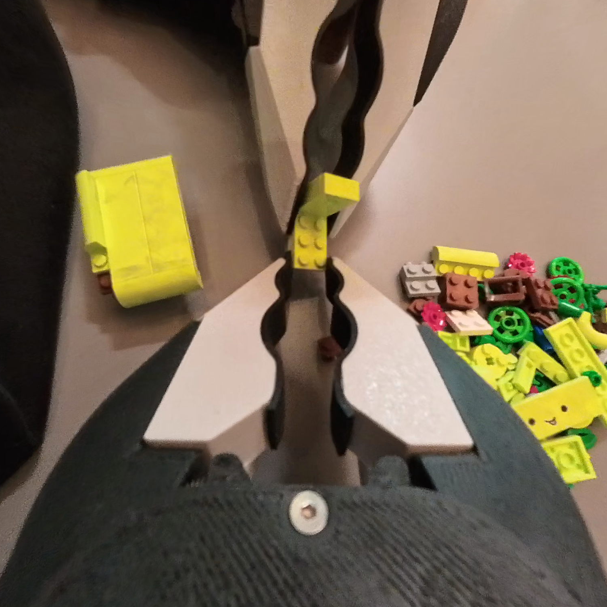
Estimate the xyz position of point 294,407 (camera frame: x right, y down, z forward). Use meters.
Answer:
(-0.003, 0.045, 0.146)

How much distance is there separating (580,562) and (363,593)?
1.32 inches

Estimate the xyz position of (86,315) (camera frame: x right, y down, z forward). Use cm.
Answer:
(-9.7, 0.4, 14.9)

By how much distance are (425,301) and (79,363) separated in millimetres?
161

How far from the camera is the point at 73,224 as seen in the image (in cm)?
16.0

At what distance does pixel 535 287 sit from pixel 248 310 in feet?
0.468

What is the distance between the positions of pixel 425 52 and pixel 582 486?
0.199 meters

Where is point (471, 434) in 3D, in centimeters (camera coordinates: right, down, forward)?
(3.4, 2.6, 6.6)

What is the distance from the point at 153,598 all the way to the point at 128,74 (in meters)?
0.238

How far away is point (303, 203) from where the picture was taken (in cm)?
13.2

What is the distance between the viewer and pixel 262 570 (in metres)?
0.046

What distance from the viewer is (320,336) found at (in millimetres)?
156

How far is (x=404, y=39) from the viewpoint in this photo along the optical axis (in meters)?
0.118

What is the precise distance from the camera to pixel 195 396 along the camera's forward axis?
74mm

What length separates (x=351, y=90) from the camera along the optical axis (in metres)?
0.144

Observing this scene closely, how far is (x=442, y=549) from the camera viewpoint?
0.156 feet

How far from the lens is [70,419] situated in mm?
138

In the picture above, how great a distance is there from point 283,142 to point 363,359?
0.085m
